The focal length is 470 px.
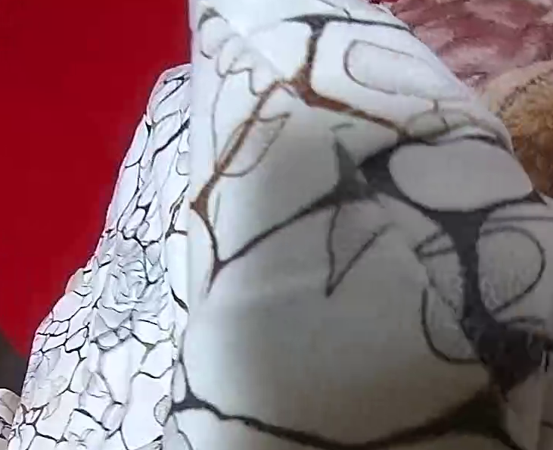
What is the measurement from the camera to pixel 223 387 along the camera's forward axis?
0.176 feet

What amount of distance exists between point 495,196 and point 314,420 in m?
0.036

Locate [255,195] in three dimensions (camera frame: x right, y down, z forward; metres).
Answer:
(-0.003, -0.004, 0.058)

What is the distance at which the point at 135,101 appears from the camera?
1.141 ft

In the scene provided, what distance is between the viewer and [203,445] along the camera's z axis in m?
0.053

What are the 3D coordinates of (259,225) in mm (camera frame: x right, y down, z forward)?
(-2, 0, 57)

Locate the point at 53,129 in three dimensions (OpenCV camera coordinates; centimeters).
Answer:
(-18.6, -8.6, 35.8)

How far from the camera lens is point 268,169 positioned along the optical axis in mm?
58

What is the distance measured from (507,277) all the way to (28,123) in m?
0.403

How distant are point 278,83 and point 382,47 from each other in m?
0.018

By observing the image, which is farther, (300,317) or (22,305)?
(22,305)

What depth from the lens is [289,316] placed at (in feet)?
0.176

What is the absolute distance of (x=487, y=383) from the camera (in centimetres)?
4.8

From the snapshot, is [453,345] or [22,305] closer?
[453,345]

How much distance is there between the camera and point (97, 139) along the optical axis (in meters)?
0.357

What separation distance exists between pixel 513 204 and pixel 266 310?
3.4cm

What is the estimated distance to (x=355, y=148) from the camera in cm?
5.8

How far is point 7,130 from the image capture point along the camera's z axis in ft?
1.186

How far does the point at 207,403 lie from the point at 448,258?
34 mm

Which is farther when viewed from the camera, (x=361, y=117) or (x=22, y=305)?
(x=22, y=305)

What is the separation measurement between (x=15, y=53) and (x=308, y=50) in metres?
0.382
